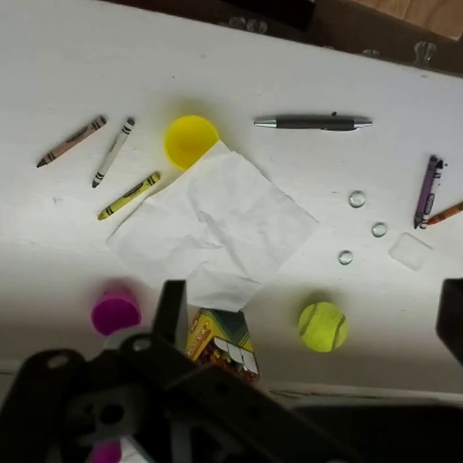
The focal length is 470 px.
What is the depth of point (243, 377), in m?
0.513
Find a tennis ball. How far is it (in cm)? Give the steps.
Pixel: (322, 327)
Endpoints: (322, 301), (322, 352)
Span in pixels = 352 - 301 = 51 px
Physical span ≈ 6.9 cm
Depth = focal length × physical span / span in pixels = 470 × 6.9 / 51 = 63.6 cm
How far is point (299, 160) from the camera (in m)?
0.554
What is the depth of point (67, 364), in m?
0.106
